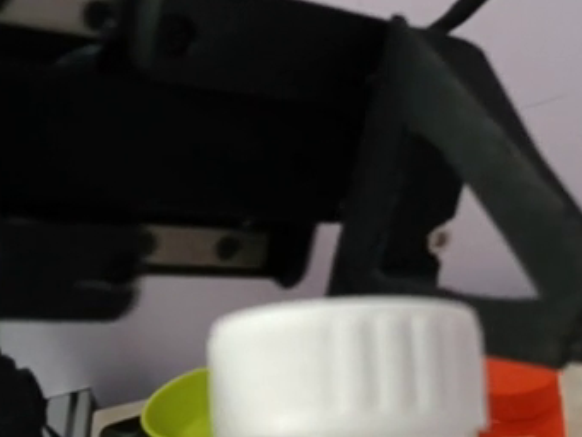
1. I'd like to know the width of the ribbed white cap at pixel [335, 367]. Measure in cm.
1.3
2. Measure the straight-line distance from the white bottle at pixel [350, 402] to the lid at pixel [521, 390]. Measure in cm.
42.7
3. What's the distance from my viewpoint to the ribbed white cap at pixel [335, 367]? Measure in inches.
3.1
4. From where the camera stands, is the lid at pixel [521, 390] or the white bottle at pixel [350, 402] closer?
white bottle
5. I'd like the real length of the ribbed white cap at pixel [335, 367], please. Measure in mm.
27
